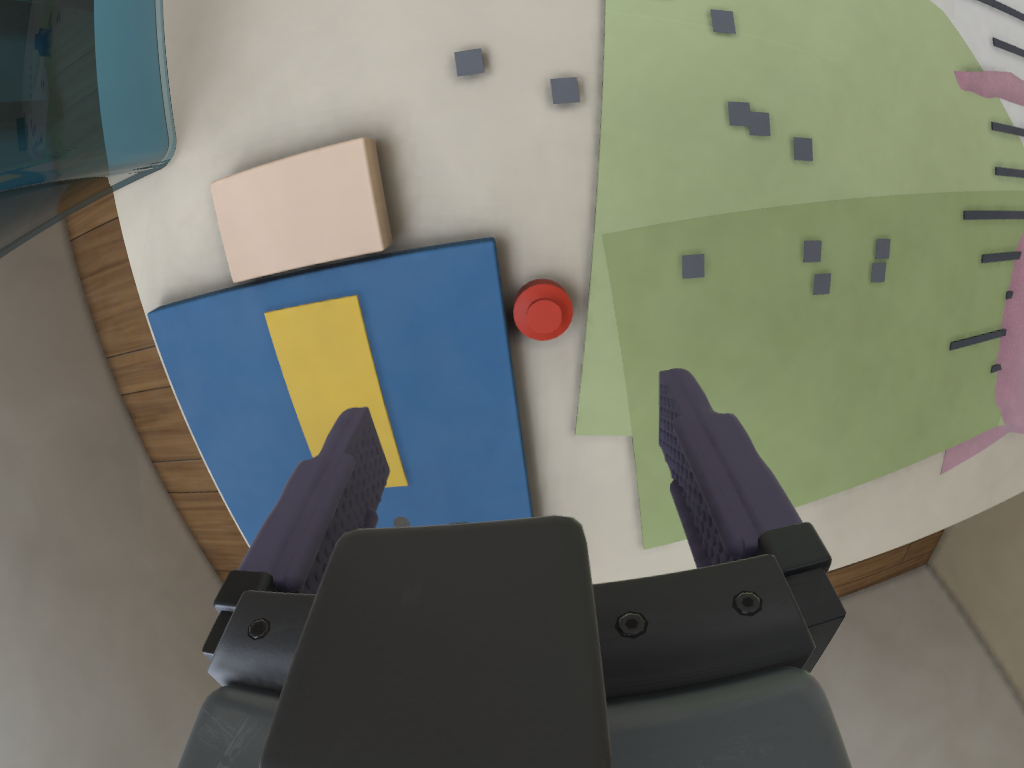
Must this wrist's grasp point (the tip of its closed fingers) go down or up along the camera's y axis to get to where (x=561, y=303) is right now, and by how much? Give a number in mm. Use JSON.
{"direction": "up", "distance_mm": 64}

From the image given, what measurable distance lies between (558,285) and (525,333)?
3.7cm

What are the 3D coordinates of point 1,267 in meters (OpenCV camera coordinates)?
(-1.317, -0.301, 0.703)

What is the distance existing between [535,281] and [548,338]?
0.123 feet

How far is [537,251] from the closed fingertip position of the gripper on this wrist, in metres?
0.17

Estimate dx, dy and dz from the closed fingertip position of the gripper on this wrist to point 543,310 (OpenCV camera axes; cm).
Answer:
(1.8, -5.9, 13.4)

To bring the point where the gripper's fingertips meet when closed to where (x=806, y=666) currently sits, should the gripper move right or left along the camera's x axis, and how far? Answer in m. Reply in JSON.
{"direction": "right", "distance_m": 0.056}

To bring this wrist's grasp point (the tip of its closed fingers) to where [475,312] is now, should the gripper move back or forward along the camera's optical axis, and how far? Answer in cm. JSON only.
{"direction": "forward", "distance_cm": 13.8}

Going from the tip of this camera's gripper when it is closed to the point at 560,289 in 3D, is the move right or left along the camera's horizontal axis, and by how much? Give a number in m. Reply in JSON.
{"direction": "right", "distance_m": 0.029}

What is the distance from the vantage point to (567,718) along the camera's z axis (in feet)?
0.11

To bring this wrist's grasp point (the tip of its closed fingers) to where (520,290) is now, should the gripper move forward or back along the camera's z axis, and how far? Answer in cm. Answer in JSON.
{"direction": "forward", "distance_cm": 14.6}

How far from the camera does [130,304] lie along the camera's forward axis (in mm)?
1058

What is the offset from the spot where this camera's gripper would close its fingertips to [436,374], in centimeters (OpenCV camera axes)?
(-5.1, -2.0, 15.7)

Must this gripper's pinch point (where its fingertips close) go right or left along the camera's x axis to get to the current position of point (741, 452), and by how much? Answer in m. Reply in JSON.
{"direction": "right", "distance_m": 0.053}

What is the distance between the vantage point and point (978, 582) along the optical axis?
1274 millimetres

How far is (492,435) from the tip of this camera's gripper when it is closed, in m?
0.18

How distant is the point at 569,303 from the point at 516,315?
3.4cm

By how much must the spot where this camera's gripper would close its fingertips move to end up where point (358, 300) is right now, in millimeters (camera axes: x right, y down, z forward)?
(-98, -66, 132)

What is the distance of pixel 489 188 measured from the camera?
10.99 inches

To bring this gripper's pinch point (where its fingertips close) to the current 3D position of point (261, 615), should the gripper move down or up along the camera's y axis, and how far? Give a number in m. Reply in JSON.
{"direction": "down", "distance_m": 0.027}
